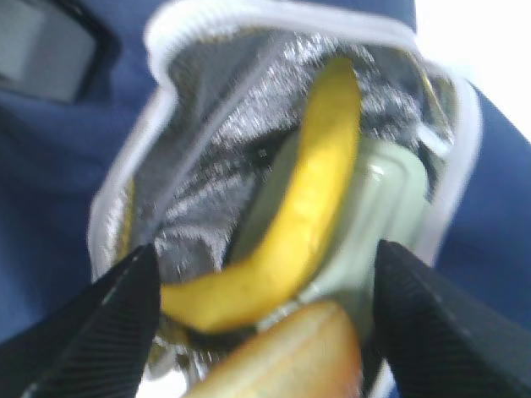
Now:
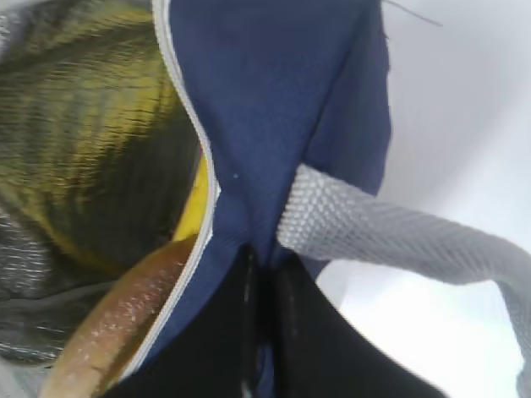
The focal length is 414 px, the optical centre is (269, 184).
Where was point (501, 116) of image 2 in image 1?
out of view
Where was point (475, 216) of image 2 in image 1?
out of view
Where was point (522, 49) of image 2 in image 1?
out of view
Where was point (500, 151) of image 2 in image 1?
out of view
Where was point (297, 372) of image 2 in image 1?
on the gripper
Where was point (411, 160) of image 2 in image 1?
out of view
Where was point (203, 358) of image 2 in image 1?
on the gripper
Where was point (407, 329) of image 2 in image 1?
out of view
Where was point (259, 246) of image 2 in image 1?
moved
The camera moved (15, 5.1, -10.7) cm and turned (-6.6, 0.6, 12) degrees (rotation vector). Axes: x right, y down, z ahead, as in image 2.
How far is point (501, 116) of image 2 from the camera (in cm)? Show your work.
Same point in image 1: out of view, so can't triangulate
Estimated depth ≈ 31.4 cm
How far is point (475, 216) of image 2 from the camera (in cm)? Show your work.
Same point in image 1: out of view, so can't triangulate
Estimated depth ≈ 31.4 cm
